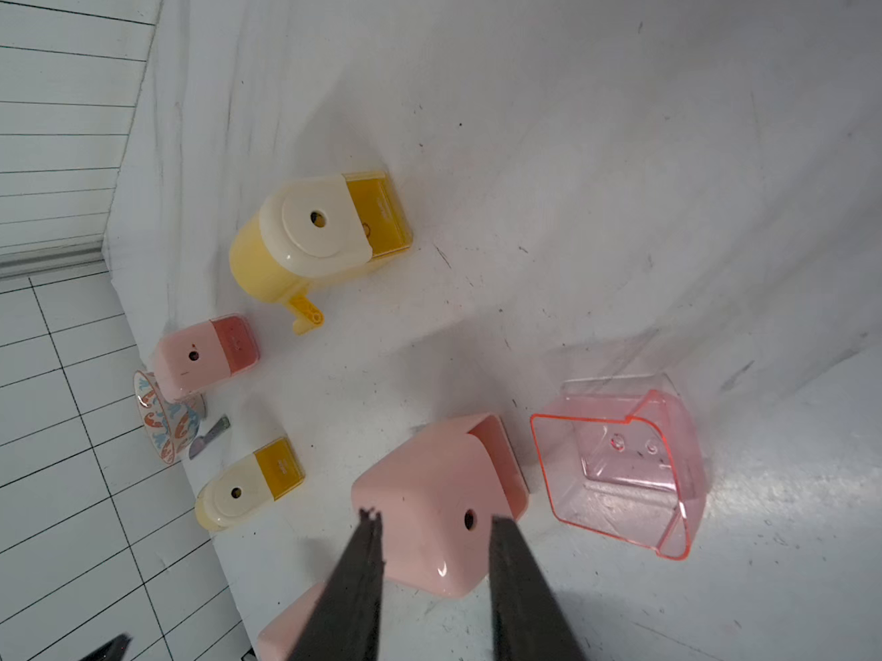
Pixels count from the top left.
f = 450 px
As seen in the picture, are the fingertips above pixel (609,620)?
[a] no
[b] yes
[b] yes

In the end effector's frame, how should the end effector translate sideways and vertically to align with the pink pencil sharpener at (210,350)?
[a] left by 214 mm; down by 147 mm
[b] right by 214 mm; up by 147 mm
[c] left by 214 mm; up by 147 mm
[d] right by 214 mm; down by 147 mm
[a] left by 214 mm; down by 147 mm

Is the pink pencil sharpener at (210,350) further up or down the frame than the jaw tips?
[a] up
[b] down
[a] up

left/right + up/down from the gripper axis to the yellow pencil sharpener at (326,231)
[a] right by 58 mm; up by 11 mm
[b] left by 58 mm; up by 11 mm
[b] left by 58 mm; up by 11 mm

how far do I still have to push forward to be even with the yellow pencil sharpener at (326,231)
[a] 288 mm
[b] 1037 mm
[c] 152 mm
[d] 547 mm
[c] 152 mm

